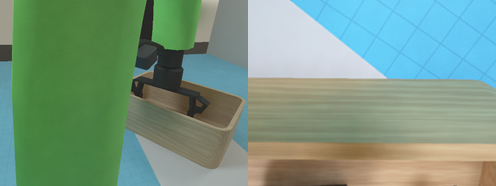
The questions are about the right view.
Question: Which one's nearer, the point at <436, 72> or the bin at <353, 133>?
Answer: The bin at <353, 133> is closer to the camera.

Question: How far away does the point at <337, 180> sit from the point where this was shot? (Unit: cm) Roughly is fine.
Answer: Its depth is about 20 centimetres.

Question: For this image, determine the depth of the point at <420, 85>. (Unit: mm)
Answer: 165 millimetres or so.

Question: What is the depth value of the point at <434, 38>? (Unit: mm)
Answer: It's 172 millimetres away.

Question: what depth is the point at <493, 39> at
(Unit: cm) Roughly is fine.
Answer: Roughly 17 centimetres.

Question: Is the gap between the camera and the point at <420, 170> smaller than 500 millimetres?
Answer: Yes.

